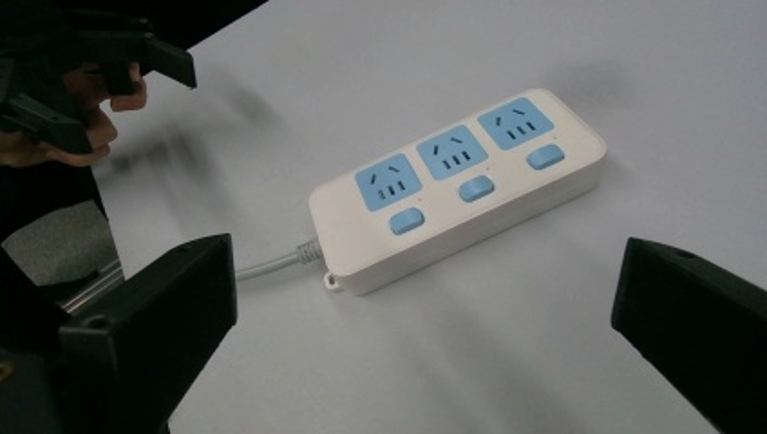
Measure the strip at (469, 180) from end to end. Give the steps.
Real size ≈ 16.4 cm
Edges: (322, 249), (586, 127)
Size in the image = √((586 − 322)² + (249 − 127)²) = 291 px
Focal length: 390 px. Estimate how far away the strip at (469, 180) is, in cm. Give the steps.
Depth = focal length × real size ÷ size in the image = 390 × 16.4 ÷ 291 = 22.0 cm
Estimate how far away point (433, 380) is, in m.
0.196
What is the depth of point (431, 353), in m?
0.203
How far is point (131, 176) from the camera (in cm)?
37.3
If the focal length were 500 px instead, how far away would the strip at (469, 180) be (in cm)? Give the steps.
Depth = focal length × real size ÷ size in the image = 500 × 16.4 ÷ 291 = 28.2 cm
